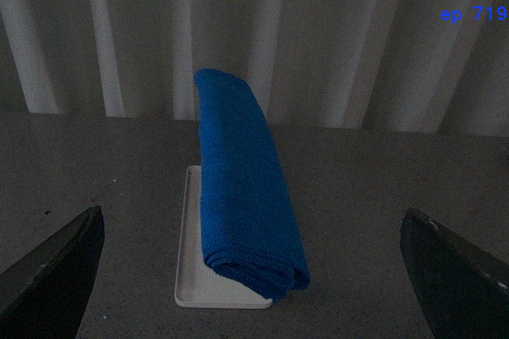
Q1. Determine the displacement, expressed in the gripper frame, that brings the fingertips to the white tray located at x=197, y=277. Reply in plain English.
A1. Using the gripper's own axes, the move from the fingertips to the white tray located at x=197, y=277 is 2.9 cm left, 26.5 cm down and 20.6 cm forward.

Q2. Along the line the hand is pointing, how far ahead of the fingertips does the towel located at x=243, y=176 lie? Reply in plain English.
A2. To be level with the towel located at x=243, y=176, the gripper must still advance 22.7 cm.

